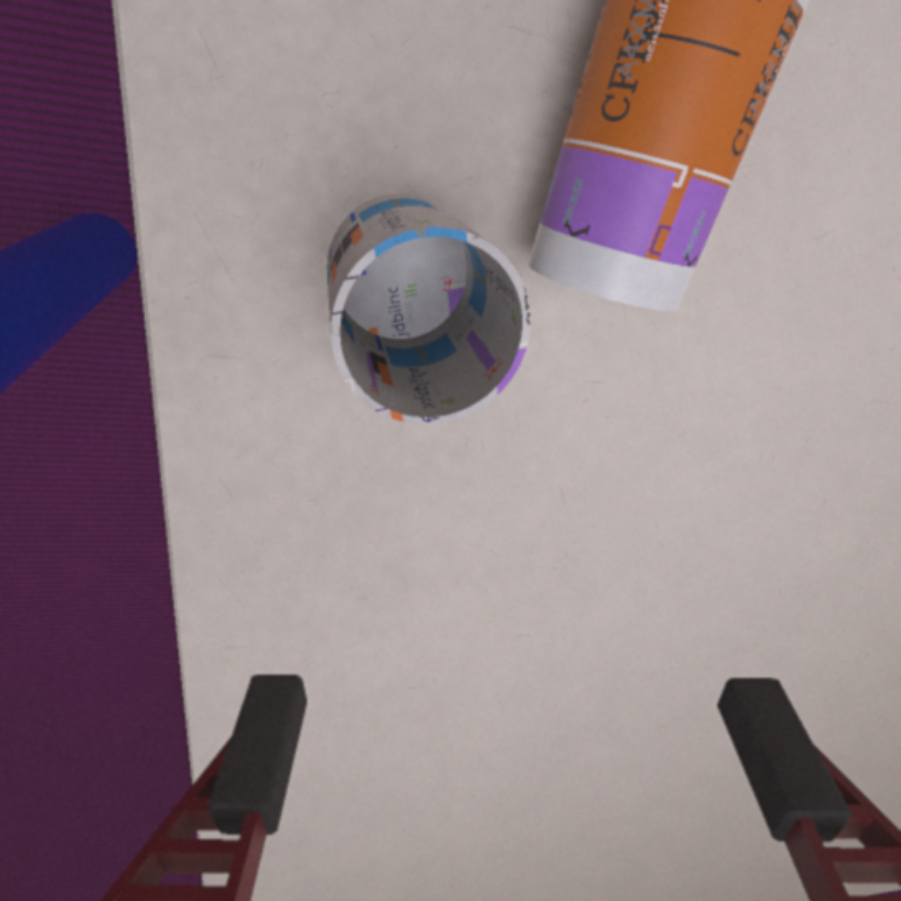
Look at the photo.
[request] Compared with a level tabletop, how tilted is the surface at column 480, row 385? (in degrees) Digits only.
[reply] 90
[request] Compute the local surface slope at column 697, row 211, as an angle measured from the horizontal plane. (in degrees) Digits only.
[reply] 18
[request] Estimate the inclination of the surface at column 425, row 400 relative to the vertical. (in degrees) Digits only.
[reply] 0
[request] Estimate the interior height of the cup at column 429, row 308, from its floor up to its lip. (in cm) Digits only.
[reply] 7
